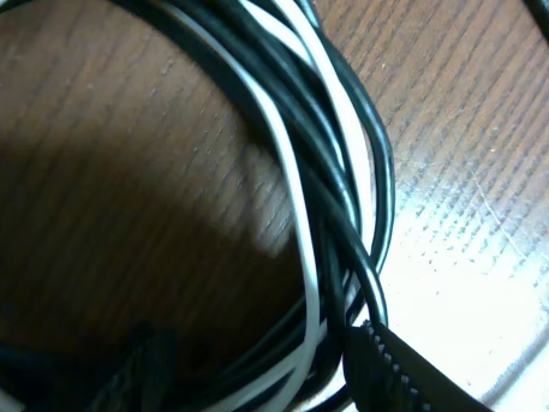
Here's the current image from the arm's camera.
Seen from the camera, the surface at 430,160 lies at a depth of 111 mm.
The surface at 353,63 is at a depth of 103 mm.
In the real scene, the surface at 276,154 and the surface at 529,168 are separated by 77 mm, point to point.
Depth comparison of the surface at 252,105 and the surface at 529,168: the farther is the surface at 529,168.
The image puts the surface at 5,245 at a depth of 91 mm.
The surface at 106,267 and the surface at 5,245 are 24 mm apart.
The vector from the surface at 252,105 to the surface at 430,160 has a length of 53 mm.
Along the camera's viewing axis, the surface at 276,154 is 102 mm out.
